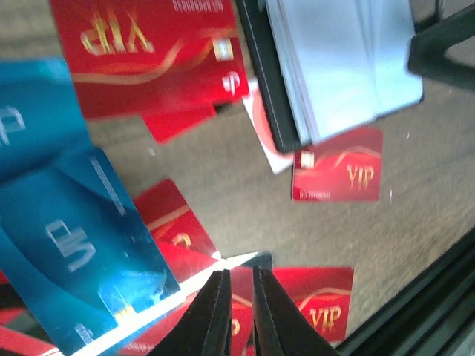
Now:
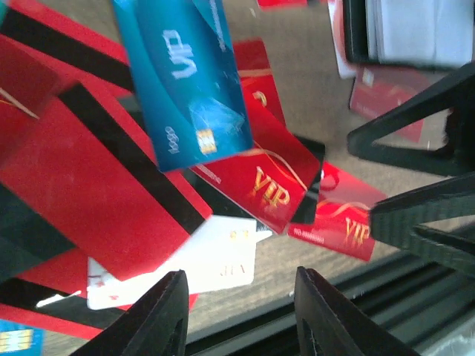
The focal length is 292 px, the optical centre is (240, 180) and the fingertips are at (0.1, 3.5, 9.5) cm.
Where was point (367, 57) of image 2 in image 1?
[301, 142]
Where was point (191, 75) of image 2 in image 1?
[91, 258]
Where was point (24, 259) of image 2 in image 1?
out of view
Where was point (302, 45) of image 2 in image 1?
[221, 160]
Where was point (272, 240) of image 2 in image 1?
out of view
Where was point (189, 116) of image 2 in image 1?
[101, 302]
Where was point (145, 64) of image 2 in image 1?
[30, 274]
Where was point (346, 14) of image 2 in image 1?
[266, 104]
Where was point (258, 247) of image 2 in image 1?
out of view
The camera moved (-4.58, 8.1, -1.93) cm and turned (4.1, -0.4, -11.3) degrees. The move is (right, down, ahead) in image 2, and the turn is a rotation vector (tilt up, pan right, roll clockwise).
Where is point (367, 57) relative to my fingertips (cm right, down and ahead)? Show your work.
Match in image 1: (301, 142)
Lens distortion: small
Without the rotation = (301, 142) rotated by (-4.1, 0.4, 11.3) degrees = (307, 176)
Disparity in y = 176 - 57 = 119 px
Pixels from centre = 176 - 180 = -4 px
Depth = (focal length * move down - pixels from centre * move ahead) / disparity = (292 * 8.1 - (-4) * (-1.93)) / 119 = (2365.2 - 7.72) / 119 = 2357.48 / 119 = 19.8 cm
Right of the camera: about 8.7 cm
Down from the camera: about -8.5 cm
From the fingertips = (right, down, depth) - fingertips = (8.7, -8.5, 19.8) - (0.1, 3.5, 9.5) = (8.6, -12.0, 10.3) cm
Between the fingers? no
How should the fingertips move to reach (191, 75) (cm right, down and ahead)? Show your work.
Match in image 1: (91, 258)
Lens distortion: small
Without the rotation = (91, 258) rotated by (-4.1, 0.4, 11.3) degrees = (76, 249)
Disparity in y = 249 - 75 = 174 px
Pixels from centre = 249 - 180 = 69 px
Depth = (focal length * move down - pixels from centre * move ahead) / disparity = (292 * 8.1 - 69 * (-1.93)) / 174 = (2365.2 - (-133.17)) / 174 = 2498.37 / 174 = 14.4 cm
Right of the camera = (x - centre x) * depth / focal length = (191 - 240) * 14.4 / 292 = -2.4 cm
Down from the camera = (y - centre y) * depth / focal length = (75 - 180) * 14.4 / 292 = -5.2 cm
From the fingertips = (right, down, depth) - fingertips = (-2.4, -5.2, 14.4) - (0.1, 3.5, 9.5) = (-2.5, -8.7, 4.9) cm
Between the fingers? no
